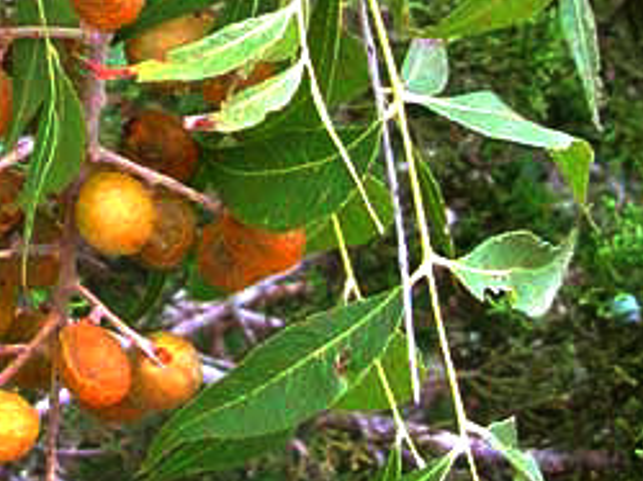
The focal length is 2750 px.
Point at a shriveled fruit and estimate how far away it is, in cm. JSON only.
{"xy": [245, 253], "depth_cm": 51.1}
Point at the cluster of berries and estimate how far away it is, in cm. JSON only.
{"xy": [32, 258], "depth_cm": 52.6}
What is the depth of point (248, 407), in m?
0.492
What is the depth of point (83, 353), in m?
0.491
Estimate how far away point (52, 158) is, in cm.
49.0
